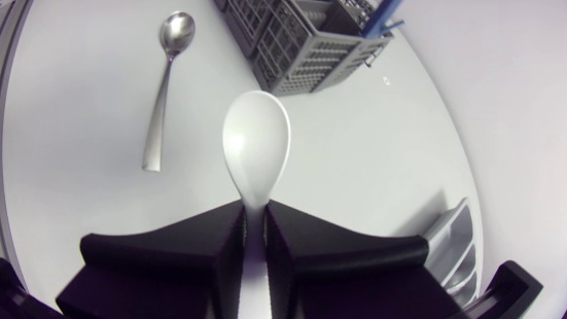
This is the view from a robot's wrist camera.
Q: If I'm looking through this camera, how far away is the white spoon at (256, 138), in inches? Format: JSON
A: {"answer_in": 4.0}
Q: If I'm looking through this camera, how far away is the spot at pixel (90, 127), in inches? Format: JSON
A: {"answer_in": 6.9}
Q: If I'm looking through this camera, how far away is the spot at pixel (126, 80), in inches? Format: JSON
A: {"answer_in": 8.1}
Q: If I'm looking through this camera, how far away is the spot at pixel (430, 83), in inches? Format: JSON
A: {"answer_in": 20.6}
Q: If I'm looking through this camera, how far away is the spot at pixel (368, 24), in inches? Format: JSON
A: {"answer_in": 7.6}
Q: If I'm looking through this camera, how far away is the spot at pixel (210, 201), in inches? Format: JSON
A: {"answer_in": 8.4}
